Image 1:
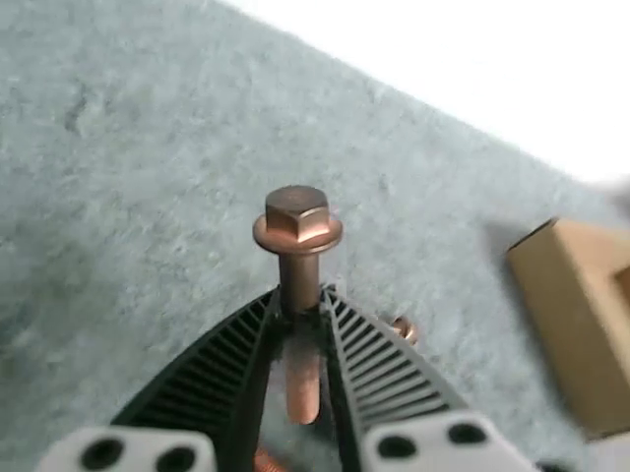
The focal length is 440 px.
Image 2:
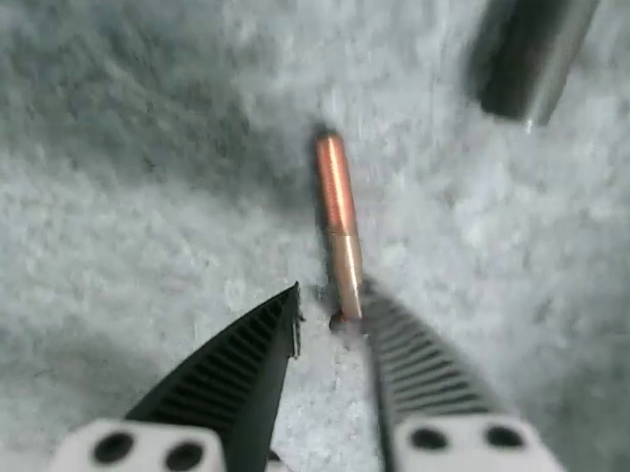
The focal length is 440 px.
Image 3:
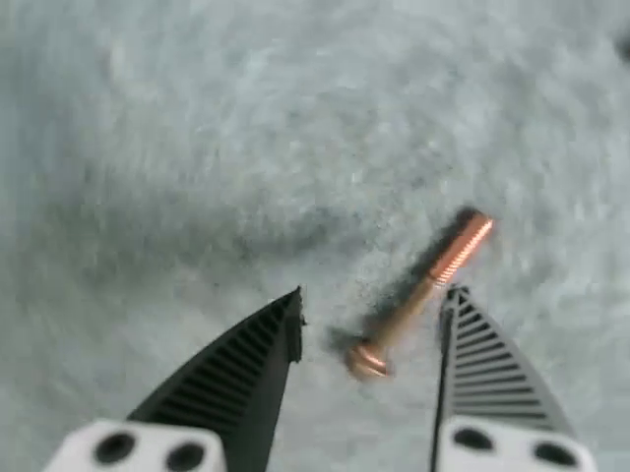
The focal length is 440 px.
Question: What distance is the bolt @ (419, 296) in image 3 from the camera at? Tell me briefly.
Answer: Roughly 16.4 cm.

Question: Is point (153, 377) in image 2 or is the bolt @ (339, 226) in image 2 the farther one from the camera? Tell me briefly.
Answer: Point (153, 377) in image 2, by depth.

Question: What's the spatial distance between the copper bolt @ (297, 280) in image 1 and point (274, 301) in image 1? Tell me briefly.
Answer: It comes to 1.5 cm.

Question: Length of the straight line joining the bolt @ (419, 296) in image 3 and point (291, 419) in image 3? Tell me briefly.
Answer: It comes to 7.9 cm.

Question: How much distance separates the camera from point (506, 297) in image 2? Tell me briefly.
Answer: The depth is 15.7 cm.

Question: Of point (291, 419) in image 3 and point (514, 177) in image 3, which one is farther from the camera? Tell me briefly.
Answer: My answer is point (291, 419) in image 3.

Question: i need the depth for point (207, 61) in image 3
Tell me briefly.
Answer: The depth is 15.3 cm.

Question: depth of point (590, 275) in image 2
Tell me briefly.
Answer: Around 15.1 cm.

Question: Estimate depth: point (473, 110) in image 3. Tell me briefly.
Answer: Maybe 14.4 cm.

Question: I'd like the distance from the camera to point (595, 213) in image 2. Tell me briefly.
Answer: It's roughly 14.2 cm from the lens.

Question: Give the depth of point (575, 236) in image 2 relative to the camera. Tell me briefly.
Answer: Point (575, 236) in image 2 sits about 14.6 cm away.

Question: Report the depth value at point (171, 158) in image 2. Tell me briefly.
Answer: 14.2 cm or so.

